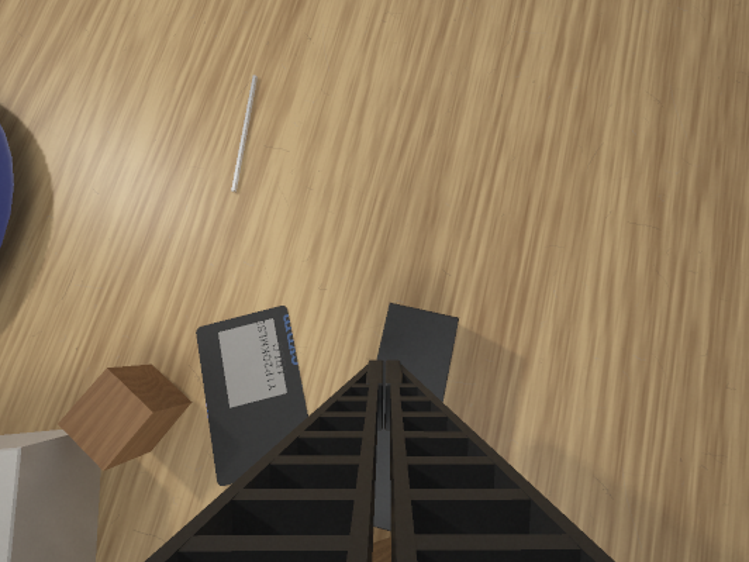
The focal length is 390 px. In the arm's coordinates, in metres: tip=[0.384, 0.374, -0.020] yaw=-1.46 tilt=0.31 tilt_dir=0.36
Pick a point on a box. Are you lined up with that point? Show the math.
Box: at (19, 516)
Where the gripper would land: (388, 374)
Gap right in the image ≈ -0.156 m
Gap up in the image ≈ -0.059 m
Image right, in the arm's axes = (cos(yaw), sin(yaw)) = (cos(-1.46), sin(-1.46)) = (0.111, -0.994)
Image up, in the arm's axes = (-sin(yaw), cos(yaw)) = (0.994, 0.111)
Move = gap right × image right + gap up × image up = -0.156 × (0.111, -0.994) + (-0.059) × (0.994, 0.111) = (-0.076, 0.149) m
Target = tip + move = (0.384, 0.374) + (-0.076, 0.149) = (0.308, 0.523) m
Length of the move = √((-0.076)² + 0.149²) = 0.167 m
Lined up (within 0.02 m)? 0.167 ≥ 0.02, so no
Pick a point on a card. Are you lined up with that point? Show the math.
Card: at (249, 388)
Where the gripper would land: (388, 374)
Gap right in the image ≈ -0.079 m
Gap up in the image ≈ -0.010 m
Image right, in the arm's axes = (cos(yaw), sin(yaw)) = (cos(-1.46), sin(-1.46)) = (0.111, -0.994)
Image up, in the arm's axes = (-sin(yaw), cos(yaw)) = (0.994, 0.111)
Move = gap right × image right + gap up × image up = -0.079 × (0.111, -0.994) + (-0.010) × (0.994, 0.111) = (-0.019, 0.077) m
Target = tip + move = (0.384, 0.374) + (-0.019, 0.077) = (0.365, 0.451) m
Length of the move = √((-0.019)² + 0.077²) = 0.079 m
Lined up (within 0.02 m)? 0.079 ≥ 0.02, so no
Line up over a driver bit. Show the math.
Driver bit: at (244, 134)
Where the gripper would land: (388, 374)
Gap right in the image ≈ -0.095 m
Gap up in the image ≈ 0.142 m
Image right, in the arm's axes = (cos(yaw), sin(yaw)) = (cos(-1.46), sin(-1.46)) = (0.111, -0.994)
Image up, in the arm's axes = (-sin(yaw), cos(yaw)) = (0.994, 0.111)
Move = gap right × image right + gap up × image up = -0.095 × (0.111, -0.994) + 0.142 × (0.994, 0.111) = (0.131, 0.110) m
Target = tip + move = (0.384, 0.374) + (0.131, 0.110) = (0.515, 0.484) m
Length of the move = √(0.131² + 0.110²) = 0.171 m
Lined up already (within 0.02 m)? 0.171 ≥ 0.02, so no
